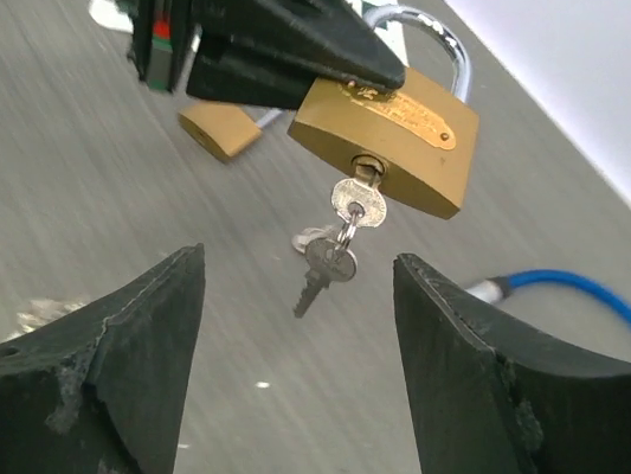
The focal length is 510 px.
In a horizontally flipped, selfie-style version of this photo, is the brass padlock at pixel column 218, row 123 on the left or right?
[1] right
[2] left
Answer:
[1] right
If a hook dragged the brass padlock horizontally until it lined up with the picture's centre, would it move right or left?
[1] left
[2] right
Answer:
[2] right
Dragging both straight at the camera, does the brass padlock reach it before the thin key at pixel column 354, row 194?
[1] yes
[2] no
Answer:
[2] no
